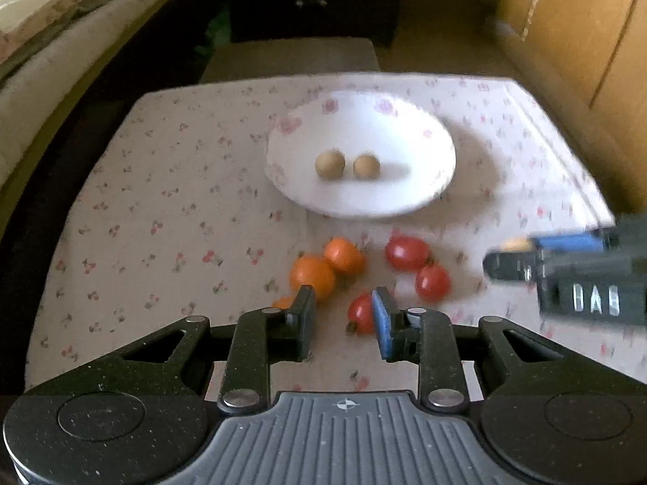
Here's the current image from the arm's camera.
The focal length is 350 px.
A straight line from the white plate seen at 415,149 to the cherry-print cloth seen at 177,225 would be 24.3 centimeters long.
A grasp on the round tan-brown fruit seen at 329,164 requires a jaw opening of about 2.7 centimeters.
